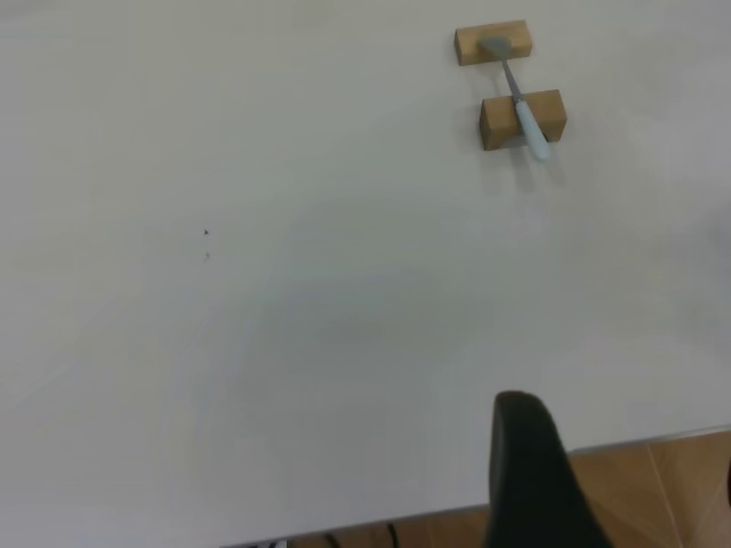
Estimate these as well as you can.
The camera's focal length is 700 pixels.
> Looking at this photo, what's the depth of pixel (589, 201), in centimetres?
54.8 centimetres.
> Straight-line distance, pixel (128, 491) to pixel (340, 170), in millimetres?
287 millimetres.
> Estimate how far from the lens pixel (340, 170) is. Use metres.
0.573 metres.
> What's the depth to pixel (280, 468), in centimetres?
46.8 centimetres.
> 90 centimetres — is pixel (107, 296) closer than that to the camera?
Yes.
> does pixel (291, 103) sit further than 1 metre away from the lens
No.
